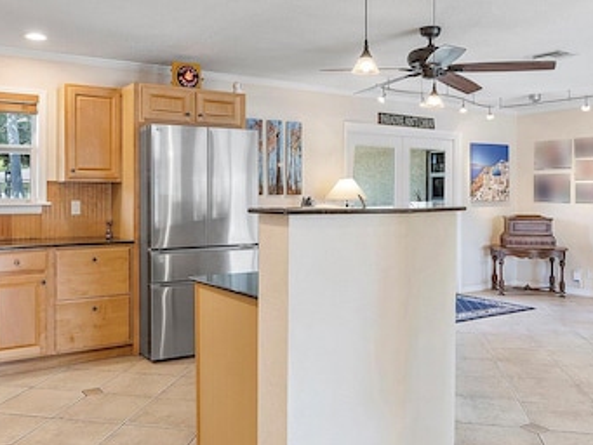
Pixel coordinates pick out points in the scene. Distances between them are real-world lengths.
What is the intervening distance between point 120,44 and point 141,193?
1.19 meters

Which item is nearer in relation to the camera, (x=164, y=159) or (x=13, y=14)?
(x=13, y=14)

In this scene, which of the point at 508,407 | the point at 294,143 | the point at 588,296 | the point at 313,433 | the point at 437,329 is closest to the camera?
the point at 313,433

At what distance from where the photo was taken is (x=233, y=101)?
4837 millimetres

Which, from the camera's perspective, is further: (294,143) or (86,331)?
(294,143)

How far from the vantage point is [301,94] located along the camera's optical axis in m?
6.02

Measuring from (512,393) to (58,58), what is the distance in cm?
424

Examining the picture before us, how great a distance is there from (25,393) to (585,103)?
6.11 meters

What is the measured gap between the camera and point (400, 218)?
2.15 meters

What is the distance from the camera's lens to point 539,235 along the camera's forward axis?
735 cm

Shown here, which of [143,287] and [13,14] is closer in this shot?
[13,14]

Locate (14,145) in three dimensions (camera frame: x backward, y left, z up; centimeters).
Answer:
(-442, 229, 63)

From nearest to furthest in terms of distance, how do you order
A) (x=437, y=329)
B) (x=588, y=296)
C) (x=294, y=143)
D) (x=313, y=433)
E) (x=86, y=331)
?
(x=313, y=433), (x=437, y=329), (x=86, y=331), (x=294, y=143), (x=588, y=296)

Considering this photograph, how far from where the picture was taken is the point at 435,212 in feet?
7.79

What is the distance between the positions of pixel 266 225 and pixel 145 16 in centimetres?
239

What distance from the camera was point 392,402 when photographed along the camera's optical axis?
2152mm

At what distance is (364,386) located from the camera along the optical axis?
6.75 ft

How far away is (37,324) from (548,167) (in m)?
6.53

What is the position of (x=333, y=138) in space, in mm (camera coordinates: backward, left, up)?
(-6284, -397, 952)

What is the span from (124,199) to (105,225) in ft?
1.21

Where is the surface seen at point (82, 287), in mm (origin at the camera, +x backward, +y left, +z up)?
(-4255, 1640, -493)

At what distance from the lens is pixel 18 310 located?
3.98 meters

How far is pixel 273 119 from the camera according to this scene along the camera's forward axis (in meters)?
5.80
